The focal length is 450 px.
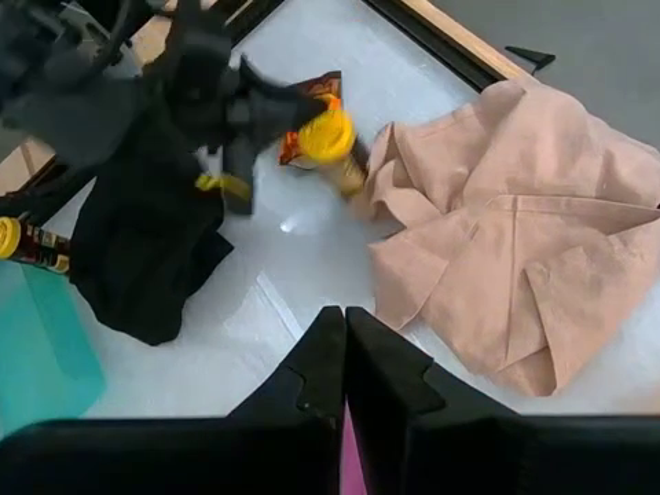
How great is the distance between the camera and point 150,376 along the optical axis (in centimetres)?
49.9

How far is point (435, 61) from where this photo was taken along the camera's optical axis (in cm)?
49.2

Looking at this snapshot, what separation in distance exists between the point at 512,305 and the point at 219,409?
30.2cm

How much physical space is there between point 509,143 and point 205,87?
26.3 cm

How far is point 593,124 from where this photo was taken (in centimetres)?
39.5

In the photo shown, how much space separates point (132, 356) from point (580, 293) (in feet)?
1.531

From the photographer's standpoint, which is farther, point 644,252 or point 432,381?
point 644,252

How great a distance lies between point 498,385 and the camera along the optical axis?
376 millimetres

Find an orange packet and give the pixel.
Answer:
(311,91)

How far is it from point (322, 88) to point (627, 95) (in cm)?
110.5

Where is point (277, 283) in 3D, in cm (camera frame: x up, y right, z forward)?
(-3.9, -5.7, 47.8)

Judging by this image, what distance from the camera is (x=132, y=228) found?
0.473 metres

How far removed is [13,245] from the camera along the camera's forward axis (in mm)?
497

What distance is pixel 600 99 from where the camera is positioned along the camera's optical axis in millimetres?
1265

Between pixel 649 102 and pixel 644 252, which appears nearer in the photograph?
pixel 644 252

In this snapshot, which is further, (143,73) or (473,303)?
(473,303)

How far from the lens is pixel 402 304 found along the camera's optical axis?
39.6cm

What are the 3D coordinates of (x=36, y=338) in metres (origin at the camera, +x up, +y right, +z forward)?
(-0.123, -0.395, 0.576)
